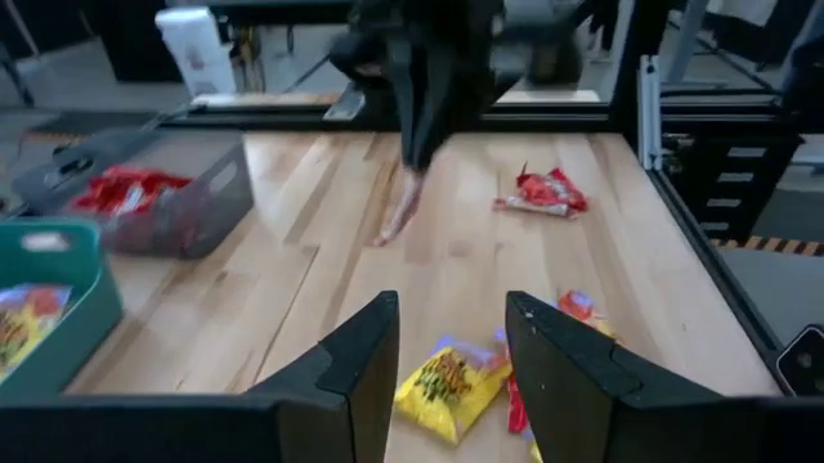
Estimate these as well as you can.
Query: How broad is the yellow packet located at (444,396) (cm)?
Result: 4.7
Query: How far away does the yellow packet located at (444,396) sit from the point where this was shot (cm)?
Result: 26.2
